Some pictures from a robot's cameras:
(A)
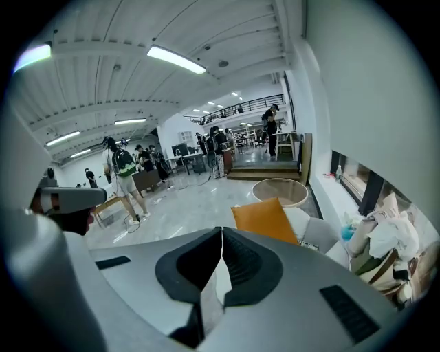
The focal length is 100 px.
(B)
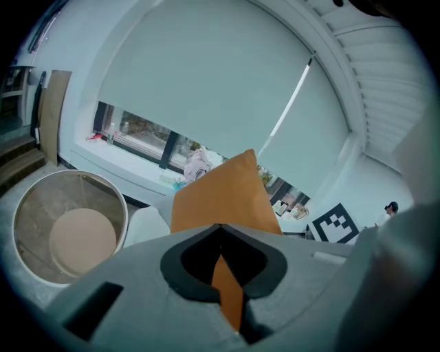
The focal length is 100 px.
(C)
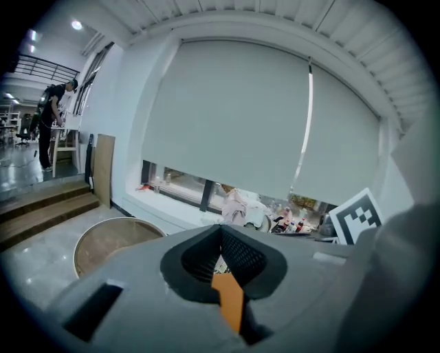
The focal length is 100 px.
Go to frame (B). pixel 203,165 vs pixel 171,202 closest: Pixel 171,202.
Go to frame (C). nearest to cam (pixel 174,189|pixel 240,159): Pixel 240,159.
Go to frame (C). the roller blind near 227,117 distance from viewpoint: 90 cm.
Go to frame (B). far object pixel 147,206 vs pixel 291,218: Pixel 291,218.
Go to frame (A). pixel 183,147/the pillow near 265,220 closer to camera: The pillow near 265,220.
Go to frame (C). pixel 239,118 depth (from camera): 89 cm.
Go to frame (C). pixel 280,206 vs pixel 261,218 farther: Pixel 280,206.
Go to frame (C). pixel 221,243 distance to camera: 10 cm.
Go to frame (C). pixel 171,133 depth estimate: 100 cm.
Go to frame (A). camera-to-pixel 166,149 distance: 461 cm.
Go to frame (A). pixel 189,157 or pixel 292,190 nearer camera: Pixel 292,190.
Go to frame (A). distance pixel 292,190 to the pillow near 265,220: 78 cm.
